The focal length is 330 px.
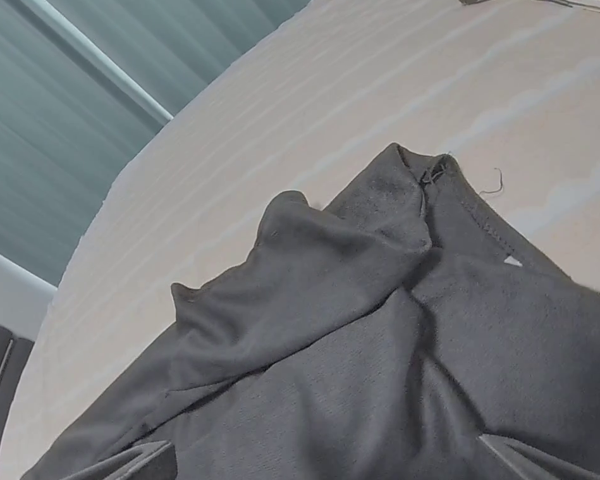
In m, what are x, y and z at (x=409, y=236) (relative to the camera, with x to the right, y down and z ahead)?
(0.051, -0.002, 0.150)

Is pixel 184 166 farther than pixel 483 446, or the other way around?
pixel 184 166

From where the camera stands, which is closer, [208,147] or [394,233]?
[394,233]

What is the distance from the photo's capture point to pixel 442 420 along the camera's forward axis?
99mm

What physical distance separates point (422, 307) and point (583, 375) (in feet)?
0.226

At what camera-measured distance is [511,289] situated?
0.115 meters

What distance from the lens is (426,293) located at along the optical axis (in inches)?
5.37

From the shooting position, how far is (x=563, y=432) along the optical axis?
0.237 feet

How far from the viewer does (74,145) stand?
1540mm

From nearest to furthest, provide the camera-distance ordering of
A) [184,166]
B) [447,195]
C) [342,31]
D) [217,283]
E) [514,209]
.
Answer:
[514,209] → [447,195] → [217,283] → [342,31] → [184,166]

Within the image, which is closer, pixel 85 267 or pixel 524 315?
pixel 524 315

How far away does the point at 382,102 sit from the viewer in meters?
0.281

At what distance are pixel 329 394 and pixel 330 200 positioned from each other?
144 mm

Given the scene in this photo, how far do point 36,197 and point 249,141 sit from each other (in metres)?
1.947

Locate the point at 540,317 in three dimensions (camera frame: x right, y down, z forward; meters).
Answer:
(0.089, 0.026, 0.100)

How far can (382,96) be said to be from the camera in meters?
0.287

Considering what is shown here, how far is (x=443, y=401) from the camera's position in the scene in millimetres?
103

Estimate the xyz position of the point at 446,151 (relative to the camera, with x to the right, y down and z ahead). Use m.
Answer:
(0.091, -0.057, 0.194)

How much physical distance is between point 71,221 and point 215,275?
2053 millimetres

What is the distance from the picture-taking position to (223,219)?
13.21 inches

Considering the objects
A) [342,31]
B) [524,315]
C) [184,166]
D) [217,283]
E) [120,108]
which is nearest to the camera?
[524,315]

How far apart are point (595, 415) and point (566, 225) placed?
0.084 meters

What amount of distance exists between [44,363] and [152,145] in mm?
832
